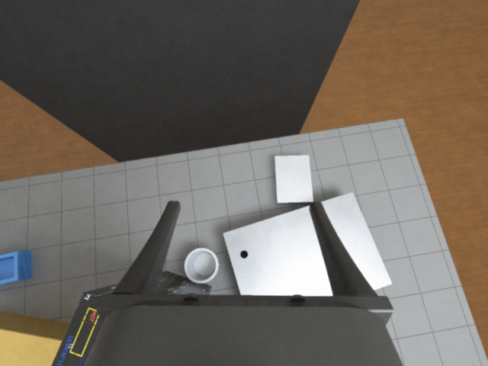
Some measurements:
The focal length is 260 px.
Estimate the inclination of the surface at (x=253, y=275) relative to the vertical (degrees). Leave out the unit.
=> 90
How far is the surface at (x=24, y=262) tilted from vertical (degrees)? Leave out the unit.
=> 0
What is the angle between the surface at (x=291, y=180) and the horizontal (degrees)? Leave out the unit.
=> 0
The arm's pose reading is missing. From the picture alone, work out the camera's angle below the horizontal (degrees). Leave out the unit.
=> 76
